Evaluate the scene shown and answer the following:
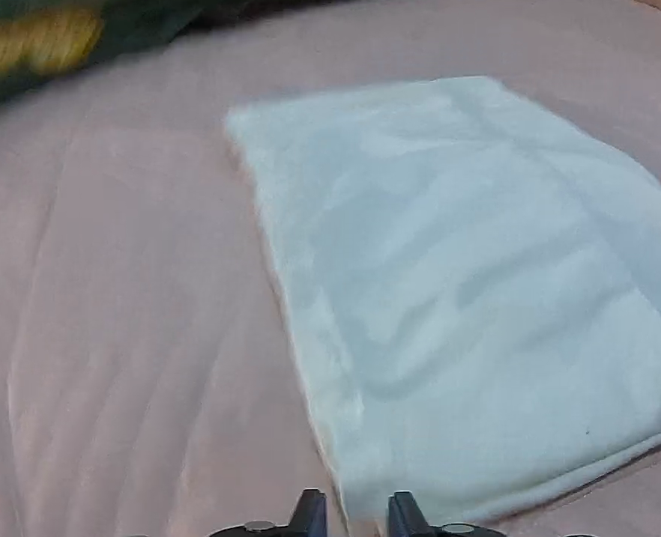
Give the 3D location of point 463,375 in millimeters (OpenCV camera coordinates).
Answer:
(46, 37, 190)

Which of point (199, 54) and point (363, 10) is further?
point (363, 10)

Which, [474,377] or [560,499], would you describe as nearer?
[560,499]

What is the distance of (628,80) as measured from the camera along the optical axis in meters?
0.444

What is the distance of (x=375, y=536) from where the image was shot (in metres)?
0.156

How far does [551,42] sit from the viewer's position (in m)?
0.551

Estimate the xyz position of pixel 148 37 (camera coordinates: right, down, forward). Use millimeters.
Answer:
(-248, -327, 703)

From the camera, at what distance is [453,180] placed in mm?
250

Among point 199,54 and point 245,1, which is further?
point 245,1

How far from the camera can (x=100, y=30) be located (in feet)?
2.192

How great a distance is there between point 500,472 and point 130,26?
73.2cm

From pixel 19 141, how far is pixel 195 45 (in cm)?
26.8

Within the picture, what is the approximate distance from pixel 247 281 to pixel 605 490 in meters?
0.166

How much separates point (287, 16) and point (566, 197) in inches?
24.60

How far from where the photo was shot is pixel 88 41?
0.670m

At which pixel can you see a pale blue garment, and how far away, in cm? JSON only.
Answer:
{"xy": [480, 269], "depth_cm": 20.9}

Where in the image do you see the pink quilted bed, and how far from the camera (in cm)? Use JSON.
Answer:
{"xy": [30, 316], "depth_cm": 25.1}

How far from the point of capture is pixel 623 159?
0.293 m

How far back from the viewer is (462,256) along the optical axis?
0.703 feet
